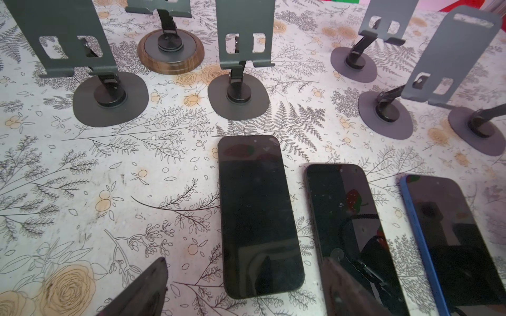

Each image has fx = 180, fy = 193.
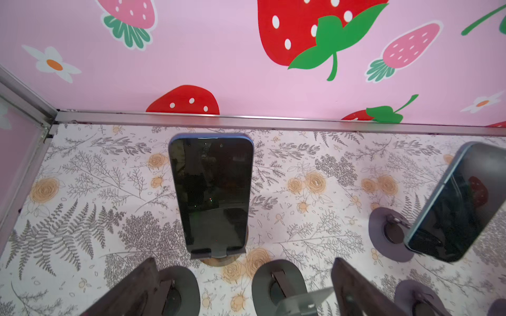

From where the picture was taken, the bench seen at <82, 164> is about 12.4 inches away.
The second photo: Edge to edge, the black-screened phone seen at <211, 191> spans 2.8 inches.
